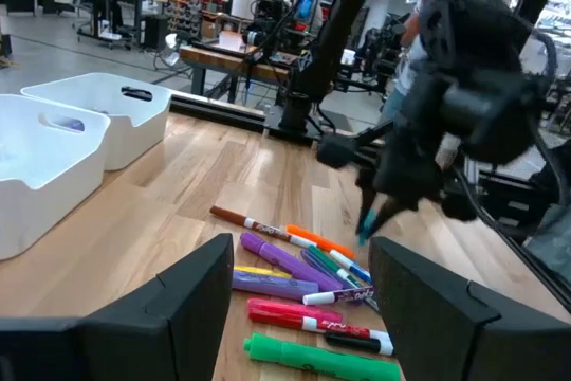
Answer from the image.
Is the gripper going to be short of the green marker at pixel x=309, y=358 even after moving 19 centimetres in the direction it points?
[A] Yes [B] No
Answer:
B
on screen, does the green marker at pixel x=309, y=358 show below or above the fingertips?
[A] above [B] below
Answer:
B
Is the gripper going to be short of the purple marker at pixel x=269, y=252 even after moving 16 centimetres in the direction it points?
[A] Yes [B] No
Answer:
A
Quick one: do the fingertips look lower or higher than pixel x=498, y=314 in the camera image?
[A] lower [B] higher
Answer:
B
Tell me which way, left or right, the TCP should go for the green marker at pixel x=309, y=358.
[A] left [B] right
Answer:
B
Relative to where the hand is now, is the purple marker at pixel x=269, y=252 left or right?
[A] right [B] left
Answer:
B
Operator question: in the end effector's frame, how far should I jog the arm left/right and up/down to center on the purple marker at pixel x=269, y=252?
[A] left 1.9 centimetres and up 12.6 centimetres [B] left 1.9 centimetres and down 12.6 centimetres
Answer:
B
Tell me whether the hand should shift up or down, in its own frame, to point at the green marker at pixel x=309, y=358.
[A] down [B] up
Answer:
A
